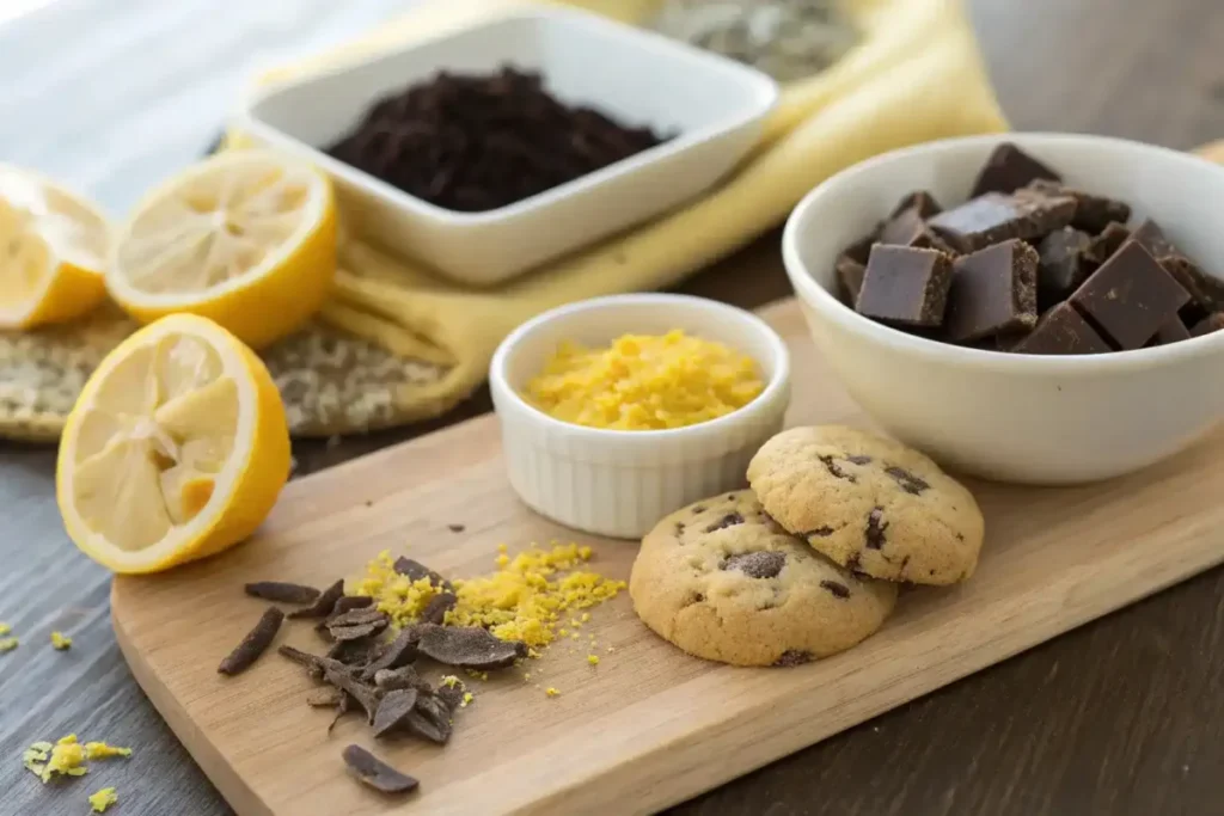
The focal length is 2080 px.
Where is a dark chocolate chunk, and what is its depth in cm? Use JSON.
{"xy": [1002, 219], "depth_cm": 54.0}
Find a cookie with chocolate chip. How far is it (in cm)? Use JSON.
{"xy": [750, 589], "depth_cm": 47.3}
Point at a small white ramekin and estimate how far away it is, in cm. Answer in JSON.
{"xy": [631, 459], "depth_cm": 51.4}
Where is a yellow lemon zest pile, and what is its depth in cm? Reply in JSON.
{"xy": [500, 595], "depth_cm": 49.9}
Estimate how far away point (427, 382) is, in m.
0.60
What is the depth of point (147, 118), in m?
0.79
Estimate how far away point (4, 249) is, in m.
0.62
